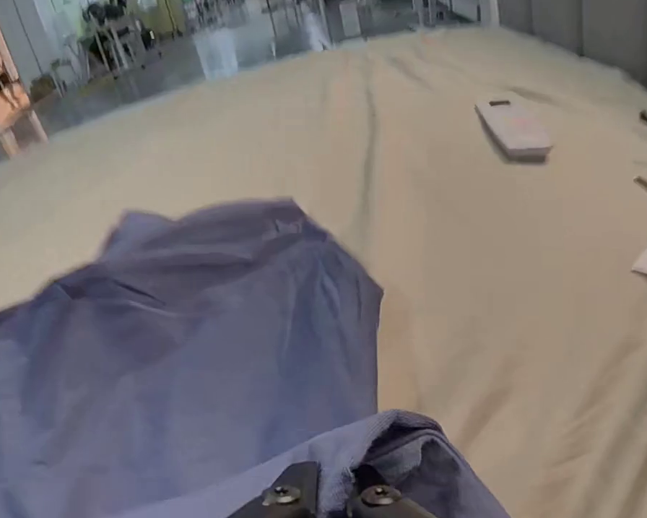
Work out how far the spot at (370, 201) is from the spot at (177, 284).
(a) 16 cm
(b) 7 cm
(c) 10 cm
(a) 16 cm

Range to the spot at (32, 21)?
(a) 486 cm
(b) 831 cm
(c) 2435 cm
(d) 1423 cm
(a) 486 cm

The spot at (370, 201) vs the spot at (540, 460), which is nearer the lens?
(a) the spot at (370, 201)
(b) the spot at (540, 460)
(b) the spot at (540, 460)

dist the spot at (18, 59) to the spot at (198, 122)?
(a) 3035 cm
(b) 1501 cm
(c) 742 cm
(c) 742 cm

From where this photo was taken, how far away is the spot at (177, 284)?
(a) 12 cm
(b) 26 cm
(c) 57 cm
(b) 26 cm

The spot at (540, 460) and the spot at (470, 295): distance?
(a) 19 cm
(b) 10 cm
(b) 10 cm

